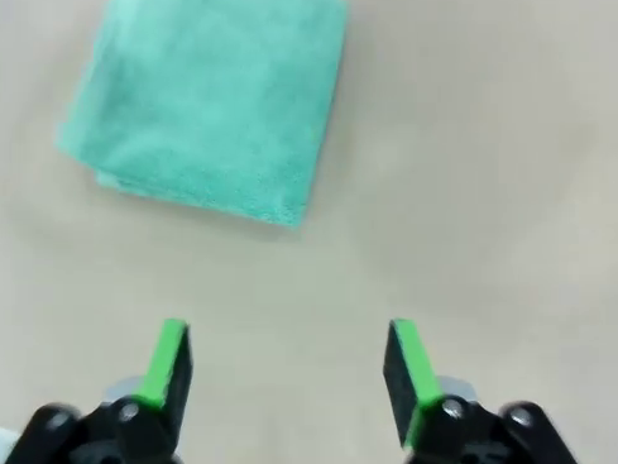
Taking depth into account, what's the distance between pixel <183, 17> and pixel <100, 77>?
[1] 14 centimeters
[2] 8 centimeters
[2]
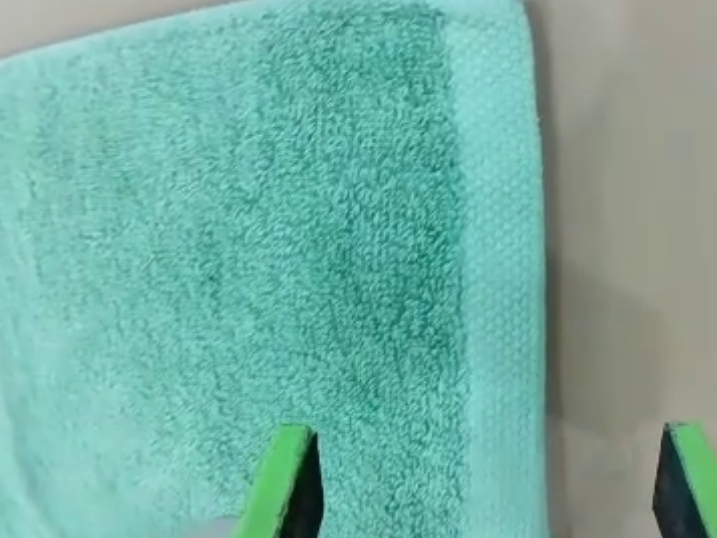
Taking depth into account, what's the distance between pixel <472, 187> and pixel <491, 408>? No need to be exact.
5 centimeters
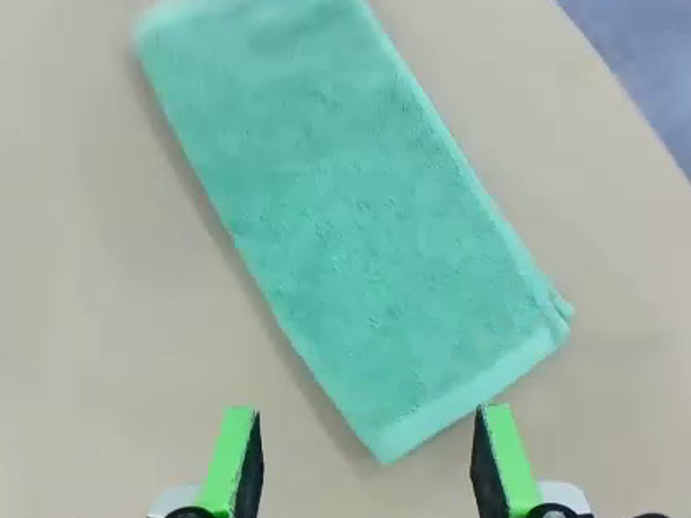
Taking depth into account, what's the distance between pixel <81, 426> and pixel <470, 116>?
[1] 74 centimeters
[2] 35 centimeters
[2]
